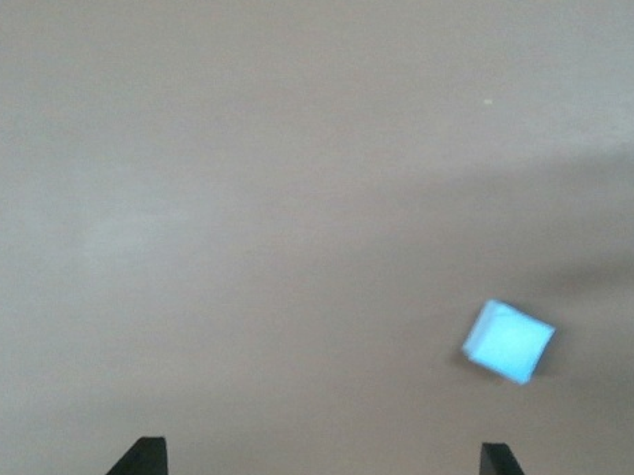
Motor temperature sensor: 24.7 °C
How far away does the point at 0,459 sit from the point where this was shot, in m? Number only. 0.646
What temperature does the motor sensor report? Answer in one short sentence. The motor sensor reports 24.7 °C.
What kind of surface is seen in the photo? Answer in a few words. A plain greyish-brown flat surface
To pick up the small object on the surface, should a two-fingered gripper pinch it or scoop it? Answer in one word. Pinch
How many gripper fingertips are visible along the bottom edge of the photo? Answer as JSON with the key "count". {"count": 2}
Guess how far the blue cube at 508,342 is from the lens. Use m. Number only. 0.532
